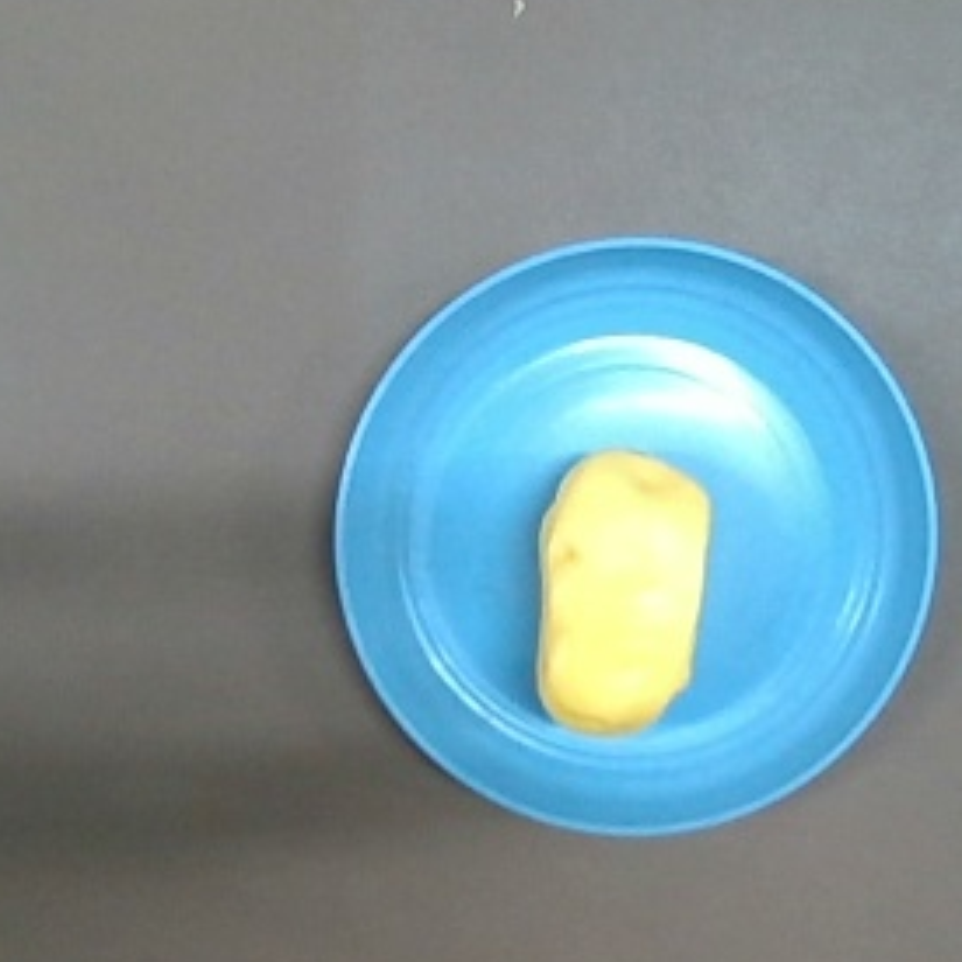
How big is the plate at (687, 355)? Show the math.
Physical span ≈ 19.5 cm
Edges: (337, 536), (935, 536)
Apparent span = 935 - 337 = 598 px
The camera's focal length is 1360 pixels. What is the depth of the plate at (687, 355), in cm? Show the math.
Depth = focal length × physical span / apparent span = 1360 × 19.5 / 598 = 44.3 cm
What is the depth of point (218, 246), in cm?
45.1
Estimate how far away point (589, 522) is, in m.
0.42
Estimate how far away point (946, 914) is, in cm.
48.5
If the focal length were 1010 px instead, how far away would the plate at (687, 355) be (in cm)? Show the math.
Depth = focal length × physical span / apparent span = 1010 × 19.5 / 598 = 32.9 cm
